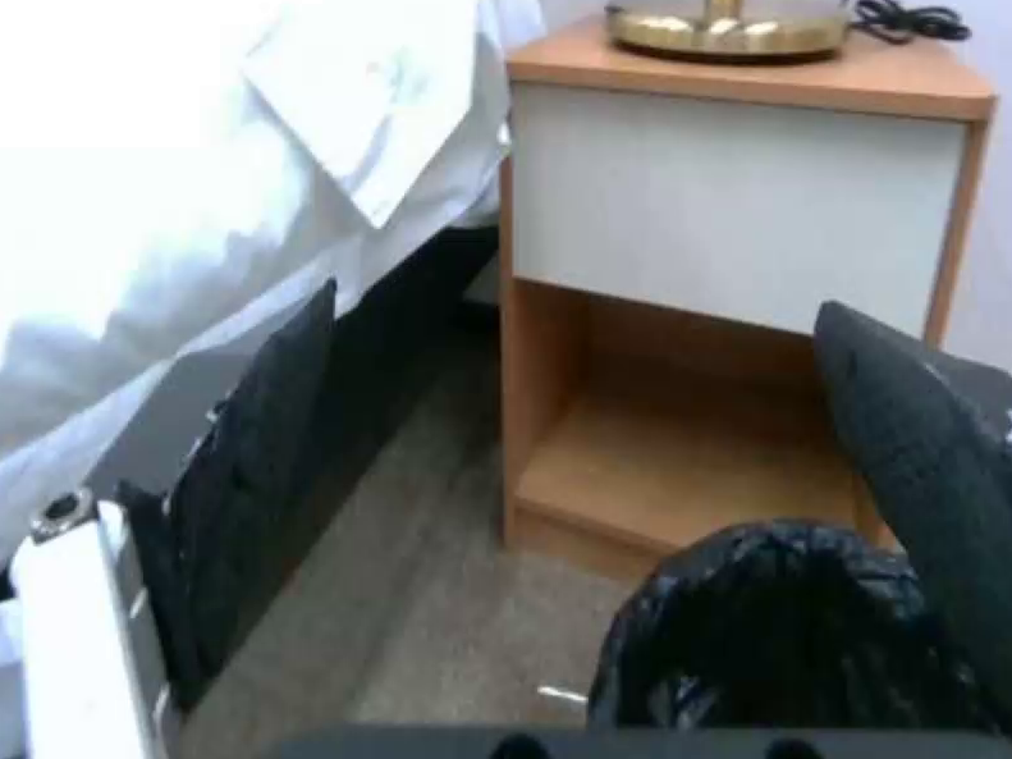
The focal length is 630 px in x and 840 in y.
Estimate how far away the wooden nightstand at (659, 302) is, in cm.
55.4
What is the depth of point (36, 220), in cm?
24.9
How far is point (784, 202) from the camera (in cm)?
51.4
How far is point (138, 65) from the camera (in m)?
0.281
